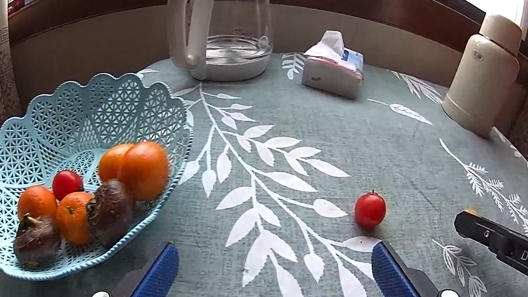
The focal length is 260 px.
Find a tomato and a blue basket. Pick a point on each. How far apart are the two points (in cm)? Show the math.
Tomato: pixel (371, 207), depth ≈ 19.3 cm
Blue basket: pixel (67, 128), depth ≈ 20.6 cm
Difference across the image ≈ 31.0 cm
Depth difference = 20.6 - 19.3 = 1.3 cm
Distance = √(difference across the image² + depth difference²) = √(31.0² + 1.3²) = 31.0 cm
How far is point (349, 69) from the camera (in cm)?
35.4
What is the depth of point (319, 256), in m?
0.18
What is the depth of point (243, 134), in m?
0.27
